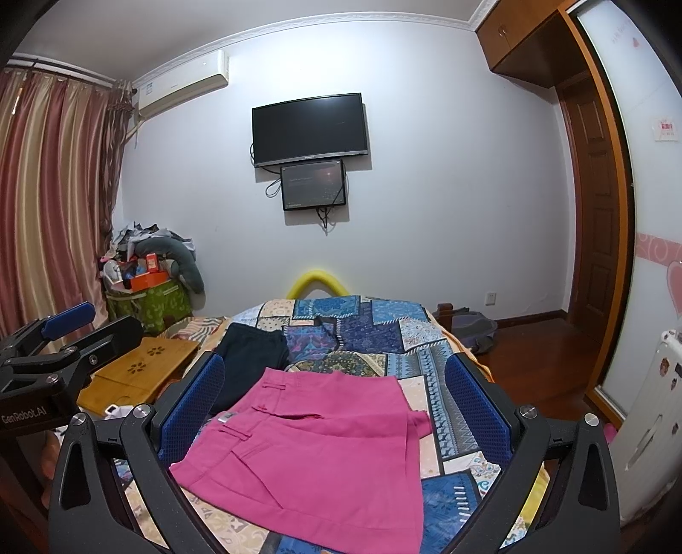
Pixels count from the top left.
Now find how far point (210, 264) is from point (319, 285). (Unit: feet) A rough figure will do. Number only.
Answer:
3
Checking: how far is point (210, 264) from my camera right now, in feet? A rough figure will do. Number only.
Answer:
6
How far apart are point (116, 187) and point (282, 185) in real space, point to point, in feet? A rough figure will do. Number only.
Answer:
5
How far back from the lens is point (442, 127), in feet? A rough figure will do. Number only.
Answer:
5
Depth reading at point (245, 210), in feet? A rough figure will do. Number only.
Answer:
5
